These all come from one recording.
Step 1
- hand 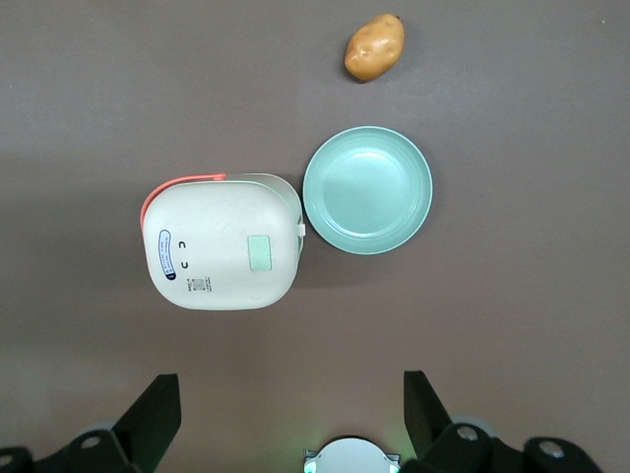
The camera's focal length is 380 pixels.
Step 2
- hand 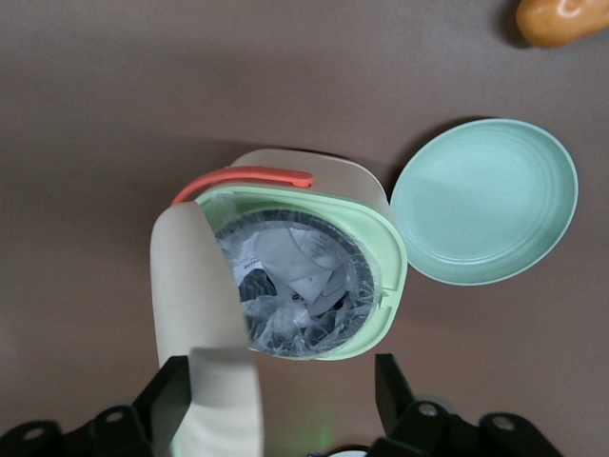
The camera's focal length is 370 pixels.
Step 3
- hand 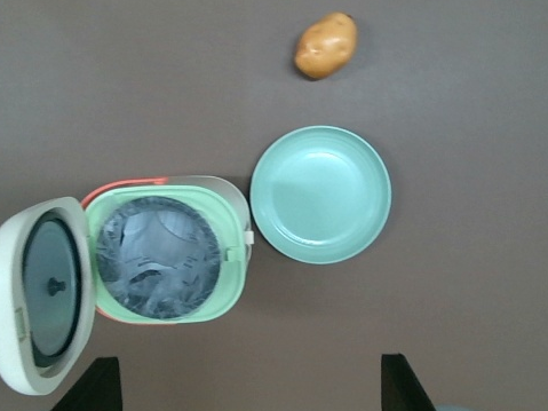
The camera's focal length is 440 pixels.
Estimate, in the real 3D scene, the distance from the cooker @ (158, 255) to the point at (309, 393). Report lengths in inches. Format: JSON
{"value_in": 15.0}
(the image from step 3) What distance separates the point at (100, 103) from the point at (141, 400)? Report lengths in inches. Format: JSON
{"value_in": 18.7}
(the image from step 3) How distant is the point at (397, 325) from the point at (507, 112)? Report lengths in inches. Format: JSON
{"value_in": 14.0}
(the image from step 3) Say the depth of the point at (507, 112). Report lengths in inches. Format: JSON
{"value_in": 24.5}
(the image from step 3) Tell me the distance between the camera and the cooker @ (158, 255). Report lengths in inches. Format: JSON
{"value_in": 19.0}
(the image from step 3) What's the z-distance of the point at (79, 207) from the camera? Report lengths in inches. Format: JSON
{"value_in": 18.7}
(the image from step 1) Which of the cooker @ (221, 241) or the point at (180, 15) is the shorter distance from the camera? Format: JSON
{"value": "cooker @ (221, 241)"}
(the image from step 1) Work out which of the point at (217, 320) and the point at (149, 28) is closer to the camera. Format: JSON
{"value": "point at (149, 28)"}
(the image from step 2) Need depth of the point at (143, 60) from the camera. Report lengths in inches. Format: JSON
{"value_in": 15.3}
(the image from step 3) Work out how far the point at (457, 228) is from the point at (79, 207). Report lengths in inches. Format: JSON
{"value_in": 20.3}
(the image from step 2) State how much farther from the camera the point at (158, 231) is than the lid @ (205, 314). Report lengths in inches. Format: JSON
{"value_in": 2.0}
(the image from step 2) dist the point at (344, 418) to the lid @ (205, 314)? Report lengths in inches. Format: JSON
{"value_in": 21.2}
